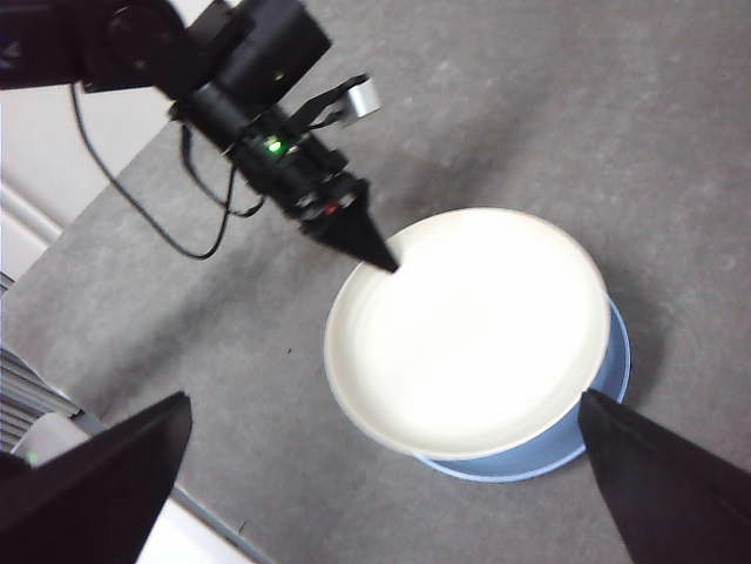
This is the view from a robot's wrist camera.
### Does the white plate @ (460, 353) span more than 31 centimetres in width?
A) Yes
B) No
B) No

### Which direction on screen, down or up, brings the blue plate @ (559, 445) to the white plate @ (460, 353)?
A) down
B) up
B) up

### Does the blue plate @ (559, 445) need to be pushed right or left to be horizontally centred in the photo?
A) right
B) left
B) left

